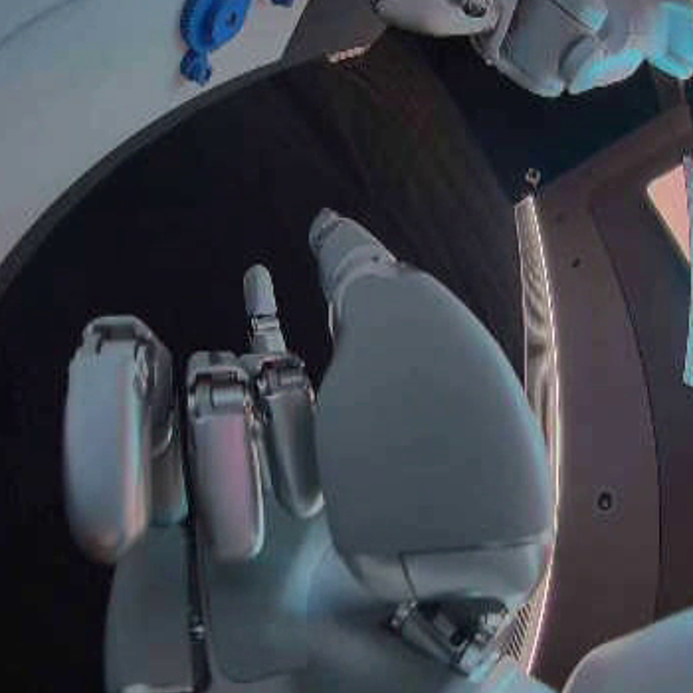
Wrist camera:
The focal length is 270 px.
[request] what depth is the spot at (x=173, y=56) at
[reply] That's 4.7 inches.
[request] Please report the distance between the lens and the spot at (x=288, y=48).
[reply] Looks like 9.9 inches.
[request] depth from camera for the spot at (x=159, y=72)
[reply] The spot at (x=159, y=72) sits about 4.7 inches away.
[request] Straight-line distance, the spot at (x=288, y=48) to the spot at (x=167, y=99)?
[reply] Around 7.6 inches, point to point.
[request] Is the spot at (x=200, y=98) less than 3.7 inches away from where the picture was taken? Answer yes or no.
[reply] no
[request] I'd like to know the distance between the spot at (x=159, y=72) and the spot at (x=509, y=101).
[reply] I'd say 108.6 inches.
